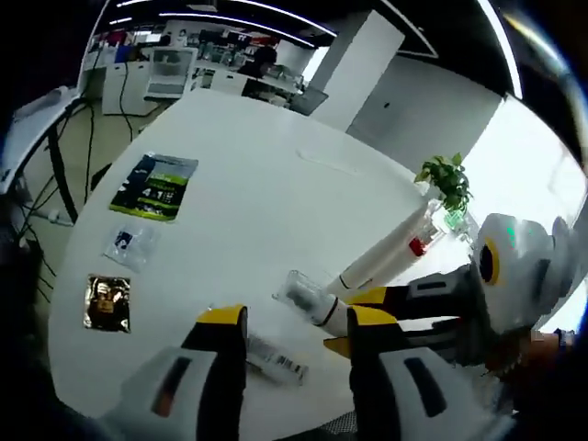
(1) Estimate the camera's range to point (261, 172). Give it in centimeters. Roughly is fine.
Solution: 40 cm or so.
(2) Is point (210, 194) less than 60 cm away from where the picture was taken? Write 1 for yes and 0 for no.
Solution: 1
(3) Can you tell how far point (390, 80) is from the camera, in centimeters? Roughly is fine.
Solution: About 281 cm from the camera.
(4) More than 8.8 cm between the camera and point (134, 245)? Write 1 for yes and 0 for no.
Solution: 1
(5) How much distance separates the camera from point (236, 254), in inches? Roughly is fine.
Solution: About 9 in.
